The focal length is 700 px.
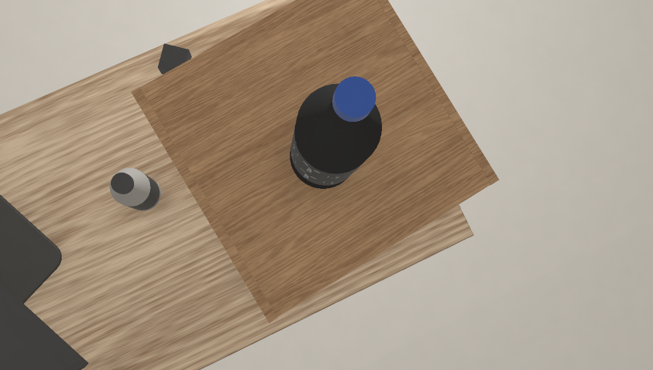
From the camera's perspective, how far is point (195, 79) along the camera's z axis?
800 mm

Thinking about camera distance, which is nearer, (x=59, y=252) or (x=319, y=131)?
(x=319, y=131)

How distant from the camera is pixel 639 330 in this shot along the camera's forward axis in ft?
6.896

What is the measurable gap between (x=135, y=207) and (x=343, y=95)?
0.675 metres

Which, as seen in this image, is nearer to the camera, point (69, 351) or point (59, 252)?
point (69, 351)

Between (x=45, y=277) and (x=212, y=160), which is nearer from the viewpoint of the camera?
(x=212, y=160)

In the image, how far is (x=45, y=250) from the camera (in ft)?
3.751

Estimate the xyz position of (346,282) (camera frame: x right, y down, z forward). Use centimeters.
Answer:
(3.3, 16.4, 118.8)

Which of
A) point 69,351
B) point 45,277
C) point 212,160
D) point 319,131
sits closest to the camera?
point 319,131

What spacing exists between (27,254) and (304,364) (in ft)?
3.435

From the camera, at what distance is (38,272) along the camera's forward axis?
1139mm

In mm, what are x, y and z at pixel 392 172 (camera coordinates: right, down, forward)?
(76, -15, 808)

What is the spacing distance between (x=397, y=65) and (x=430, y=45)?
136.5cm

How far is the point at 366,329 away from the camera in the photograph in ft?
6.680

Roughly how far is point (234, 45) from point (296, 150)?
200 mm

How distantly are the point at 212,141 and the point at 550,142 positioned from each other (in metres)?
1.570

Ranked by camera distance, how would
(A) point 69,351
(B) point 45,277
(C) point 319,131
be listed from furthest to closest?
(B) point 45,277 → (A) point 69,351 → (C) point 319,131

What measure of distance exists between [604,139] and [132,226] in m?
1.543

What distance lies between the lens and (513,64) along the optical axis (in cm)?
215.2

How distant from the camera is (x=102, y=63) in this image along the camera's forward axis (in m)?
2.049

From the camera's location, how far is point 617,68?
2.178 metres

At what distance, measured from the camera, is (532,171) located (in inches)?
83.59

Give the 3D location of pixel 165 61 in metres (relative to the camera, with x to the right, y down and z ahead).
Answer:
(-0.265, -0.203, 1.158)
